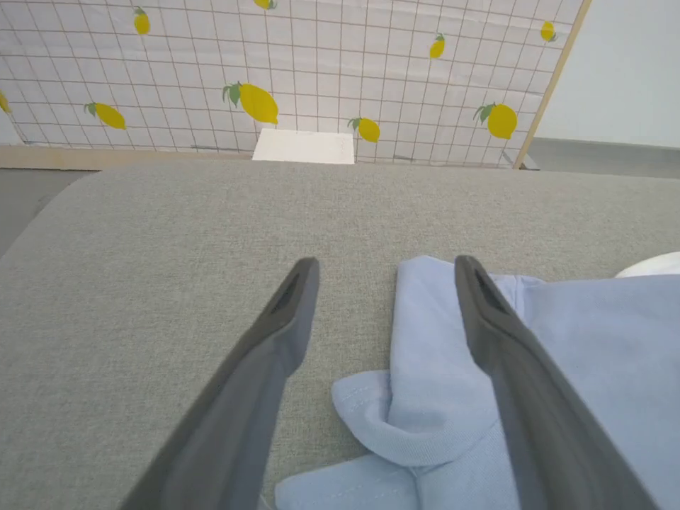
<question>What distance is the lemon-patterned tiled wall at (275, 70) from the camera at? Roughly is fine.</question>
<answer>Around 71cm.</answer>
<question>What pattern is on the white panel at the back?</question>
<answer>Yellow lemons over a grid of lines</answer>
<question>What depth would a depth sensor at the camera report for point (649, 409)? Roughly is fine.</question>
<answer>19cm from the camera.</answer>
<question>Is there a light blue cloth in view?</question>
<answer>Yes, a light blue cloth is lying on the grey surface.</answer>
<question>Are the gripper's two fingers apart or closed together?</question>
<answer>The two fingers are apart, with a gap between them.</answer>
